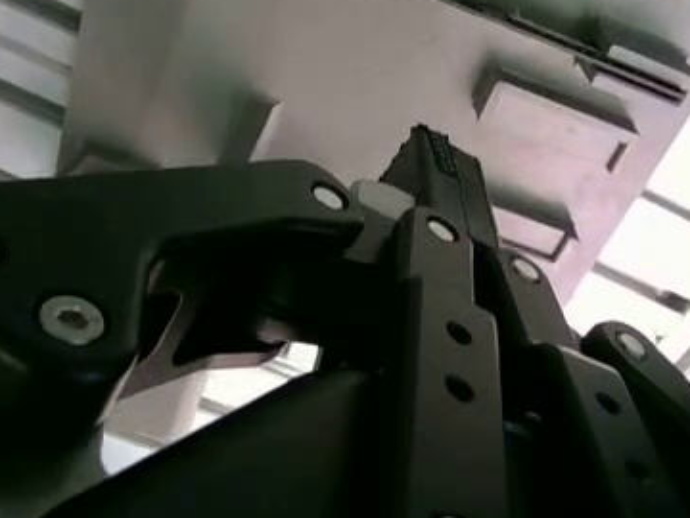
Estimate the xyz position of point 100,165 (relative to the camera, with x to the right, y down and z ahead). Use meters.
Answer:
(-0.093, -0.036, 0.292)

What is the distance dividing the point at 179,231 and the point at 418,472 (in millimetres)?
44

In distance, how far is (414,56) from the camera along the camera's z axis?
0.871 feet

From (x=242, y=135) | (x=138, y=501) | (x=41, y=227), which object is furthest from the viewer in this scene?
(x=242, y=135)

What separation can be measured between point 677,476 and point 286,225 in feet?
0.214

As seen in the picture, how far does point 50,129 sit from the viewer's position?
0.302 metres

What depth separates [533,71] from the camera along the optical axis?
265mm

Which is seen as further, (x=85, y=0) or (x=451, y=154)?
(x=85, y=0)

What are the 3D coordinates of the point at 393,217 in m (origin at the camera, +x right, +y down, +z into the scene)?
(0.009, -0.007, 0.132)

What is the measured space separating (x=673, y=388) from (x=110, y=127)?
236 millimetres

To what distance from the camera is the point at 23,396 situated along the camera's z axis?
7.3cm

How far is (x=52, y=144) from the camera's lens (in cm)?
30.6

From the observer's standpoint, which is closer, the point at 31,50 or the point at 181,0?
the point at 181,0

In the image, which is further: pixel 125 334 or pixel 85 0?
pixel 85 0

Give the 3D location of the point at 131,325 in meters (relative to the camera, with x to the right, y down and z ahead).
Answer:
(-0.022, 0.007, 0.080)

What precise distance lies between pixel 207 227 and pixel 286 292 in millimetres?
19

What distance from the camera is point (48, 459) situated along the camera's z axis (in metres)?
0.077

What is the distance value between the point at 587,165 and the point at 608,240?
36 millimetres

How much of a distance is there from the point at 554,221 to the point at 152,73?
16.2cm

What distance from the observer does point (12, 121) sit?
302 mm

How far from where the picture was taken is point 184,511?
0.067 metres

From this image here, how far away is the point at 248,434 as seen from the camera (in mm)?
78

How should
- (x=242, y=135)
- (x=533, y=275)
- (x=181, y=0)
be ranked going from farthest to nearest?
1. (x=242, y=135)
2. (x=181, y=0)
3. (x=533, y=275)
